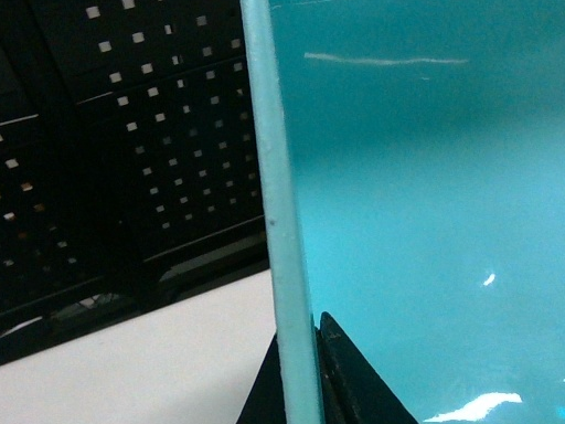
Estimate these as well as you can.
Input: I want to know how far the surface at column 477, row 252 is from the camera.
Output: Maybe 0.165 m.
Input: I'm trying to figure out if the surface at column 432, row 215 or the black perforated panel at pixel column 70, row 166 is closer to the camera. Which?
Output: The surface at column 432, row 215 is closer.
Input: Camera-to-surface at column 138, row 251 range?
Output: Depth: 0.694 m.
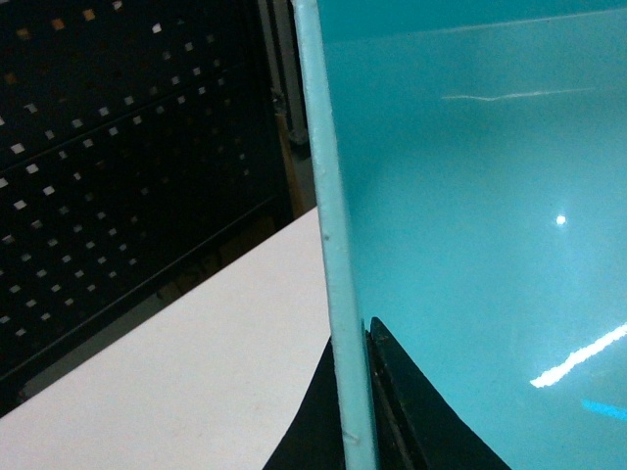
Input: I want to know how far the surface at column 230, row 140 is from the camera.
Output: Maybe 0.732 m.
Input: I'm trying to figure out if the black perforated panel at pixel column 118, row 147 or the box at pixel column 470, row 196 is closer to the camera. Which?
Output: The box is closer.
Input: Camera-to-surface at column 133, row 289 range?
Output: Depth: 0.737 m.
